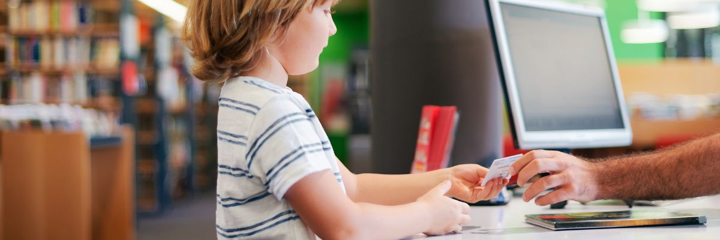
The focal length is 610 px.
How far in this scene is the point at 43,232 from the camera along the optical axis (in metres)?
3.78

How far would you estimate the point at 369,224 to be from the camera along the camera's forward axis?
85cm

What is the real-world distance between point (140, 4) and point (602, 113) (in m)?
6.17

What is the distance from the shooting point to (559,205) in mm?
1346

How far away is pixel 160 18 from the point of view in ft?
22.6

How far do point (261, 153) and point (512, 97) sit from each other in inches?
27.2

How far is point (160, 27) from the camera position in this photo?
6.68m

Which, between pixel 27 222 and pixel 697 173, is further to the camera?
pixel 27 222

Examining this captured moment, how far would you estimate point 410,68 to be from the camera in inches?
61.6

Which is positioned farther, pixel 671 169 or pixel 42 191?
pixel 42 191

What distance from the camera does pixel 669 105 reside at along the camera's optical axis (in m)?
6.54

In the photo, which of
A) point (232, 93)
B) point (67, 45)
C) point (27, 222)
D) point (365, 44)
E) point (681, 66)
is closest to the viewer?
point (232, 93)

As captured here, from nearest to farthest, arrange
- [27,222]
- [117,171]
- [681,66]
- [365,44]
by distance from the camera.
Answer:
[27,222]
[117,171]
[681,66]
[365,44]

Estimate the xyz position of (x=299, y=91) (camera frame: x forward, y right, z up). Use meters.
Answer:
(10.56, -1.05, 0.49)

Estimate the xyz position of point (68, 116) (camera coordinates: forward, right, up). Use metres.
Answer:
(4.55, -2.18, 0.03)

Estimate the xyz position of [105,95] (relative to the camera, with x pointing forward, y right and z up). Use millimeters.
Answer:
(5883, -2455, 241)

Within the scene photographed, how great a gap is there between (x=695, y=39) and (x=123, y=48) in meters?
7.94

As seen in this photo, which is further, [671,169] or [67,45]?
[67,45]

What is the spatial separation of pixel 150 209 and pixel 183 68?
176 cm

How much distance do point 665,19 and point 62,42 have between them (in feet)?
26.5

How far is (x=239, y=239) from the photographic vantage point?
2.85 feet

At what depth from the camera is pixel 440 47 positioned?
5.07 ft

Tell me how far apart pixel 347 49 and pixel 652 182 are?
34.1ft
